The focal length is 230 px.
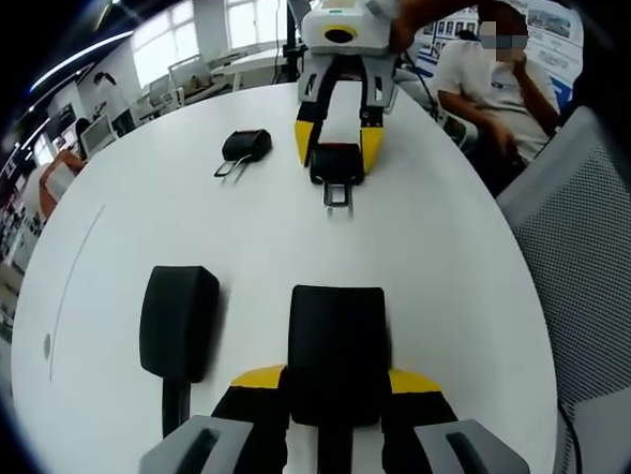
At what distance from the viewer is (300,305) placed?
107 mm

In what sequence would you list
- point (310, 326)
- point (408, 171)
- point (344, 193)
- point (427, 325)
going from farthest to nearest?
point (408, 171)
point (344, 193)
point (427, 325)
point (310, 326)

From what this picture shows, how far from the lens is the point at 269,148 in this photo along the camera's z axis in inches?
10.39

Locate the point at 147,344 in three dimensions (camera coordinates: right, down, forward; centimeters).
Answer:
(-10.4, 6.0, 9.8)

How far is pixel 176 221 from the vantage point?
0.195 meters

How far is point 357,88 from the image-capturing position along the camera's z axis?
0.461m

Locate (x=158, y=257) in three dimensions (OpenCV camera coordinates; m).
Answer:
(-0.141, 0.014, 0.168)

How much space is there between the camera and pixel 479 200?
7.70 inches

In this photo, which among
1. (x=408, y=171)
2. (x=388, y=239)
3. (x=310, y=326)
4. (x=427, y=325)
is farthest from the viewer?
(x=408, y=171)

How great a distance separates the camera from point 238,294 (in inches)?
5.64

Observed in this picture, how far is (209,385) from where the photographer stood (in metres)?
0.104

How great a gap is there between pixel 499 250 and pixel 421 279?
0.306 feet

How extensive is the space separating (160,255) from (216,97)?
583 millimetres

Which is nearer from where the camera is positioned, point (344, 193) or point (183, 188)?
point (344, 193)

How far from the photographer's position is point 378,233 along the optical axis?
0.556 ft

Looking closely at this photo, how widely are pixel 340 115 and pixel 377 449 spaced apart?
0.397 meters

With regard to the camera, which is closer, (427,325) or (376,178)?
(427,325)

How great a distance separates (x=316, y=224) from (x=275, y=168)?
0.307 feet

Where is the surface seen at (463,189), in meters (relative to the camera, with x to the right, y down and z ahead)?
(0.157, -0.057, 0.206)

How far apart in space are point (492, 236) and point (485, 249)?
22 mm

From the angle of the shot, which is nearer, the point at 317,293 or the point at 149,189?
the point at 317,293

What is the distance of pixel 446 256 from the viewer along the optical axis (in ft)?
0.501
